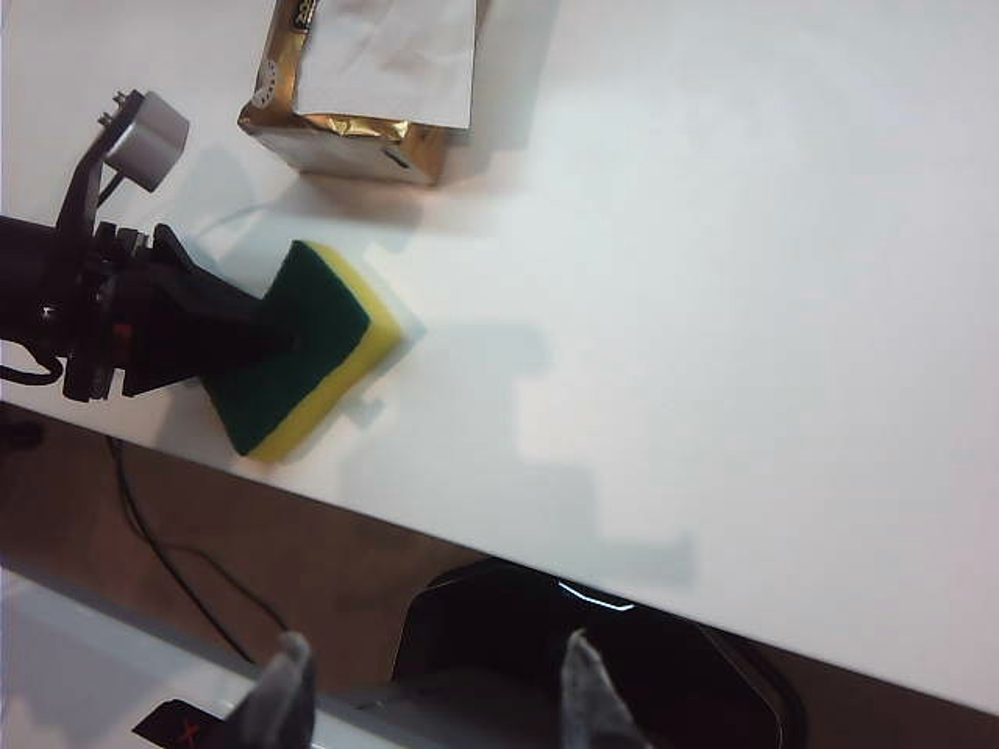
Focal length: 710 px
Q1. How far must the jaws travel forward to reach the level of the tissue pack at 351,117? A rough figure will do.
A1. 29 centimeters

Q2. How far must the jaws travel forward to reach the level of the sponge at 305,345? A rough figure will do.
A2. 26 centimeters

Q3. Does the sponge at 305,345 lie on the left-hand or right-hand side of the gripper?
A3. left

